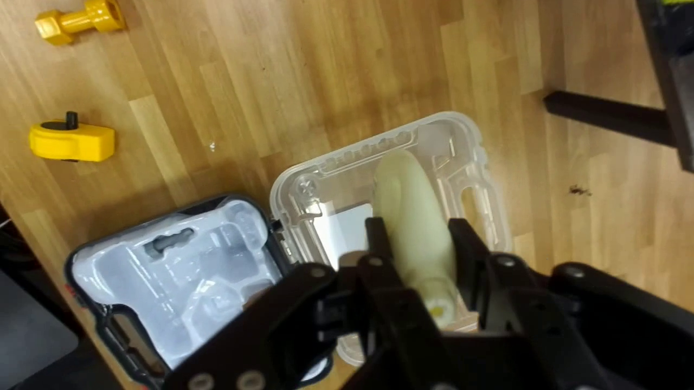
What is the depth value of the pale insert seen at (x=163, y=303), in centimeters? 44.4 cm or so.
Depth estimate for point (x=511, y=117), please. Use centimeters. Its depth is about 45.8 cm.
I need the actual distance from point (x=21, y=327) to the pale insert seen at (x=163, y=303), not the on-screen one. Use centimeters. It's about 18.7 cm.
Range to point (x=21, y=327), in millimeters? 472 mm, roughly.
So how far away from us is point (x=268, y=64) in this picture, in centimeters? Estimated at 40.1 cm.
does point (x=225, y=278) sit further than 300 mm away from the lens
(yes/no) yes
